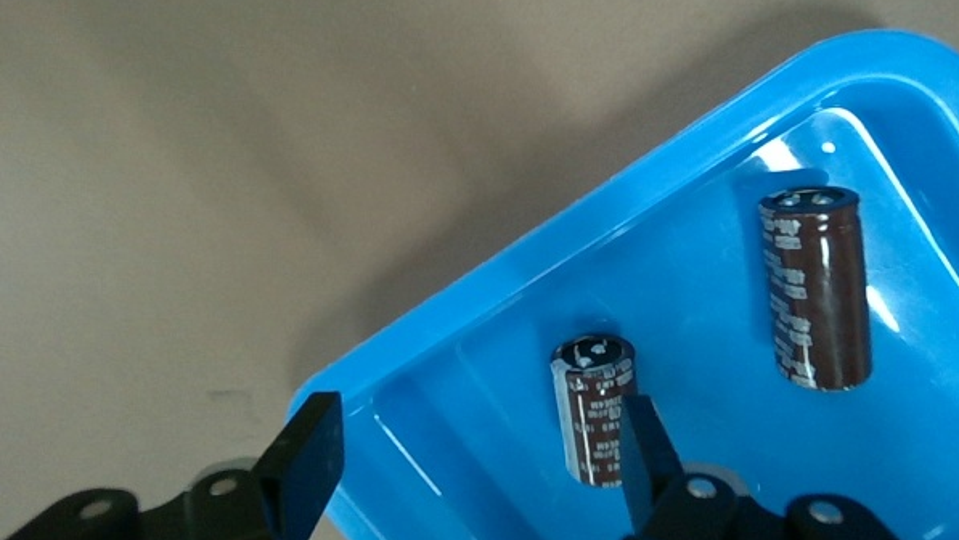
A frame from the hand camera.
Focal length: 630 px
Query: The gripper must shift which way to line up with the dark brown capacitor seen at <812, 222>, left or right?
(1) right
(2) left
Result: 1
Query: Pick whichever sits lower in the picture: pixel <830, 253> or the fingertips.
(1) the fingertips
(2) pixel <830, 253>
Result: 1
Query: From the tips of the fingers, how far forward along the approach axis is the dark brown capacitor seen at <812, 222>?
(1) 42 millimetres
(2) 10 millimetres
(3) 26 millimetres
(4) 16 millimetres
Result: 3
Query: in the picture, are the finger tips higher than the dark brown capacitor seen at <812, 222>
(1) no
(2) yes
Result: 1
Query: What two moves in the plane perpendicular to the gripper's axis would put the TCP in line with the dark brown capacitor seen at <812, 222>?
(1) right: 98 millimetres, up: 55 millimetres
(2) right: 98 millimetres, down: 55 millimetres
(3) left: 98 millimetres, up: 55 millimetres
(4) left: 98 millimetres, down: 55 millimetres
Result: 1
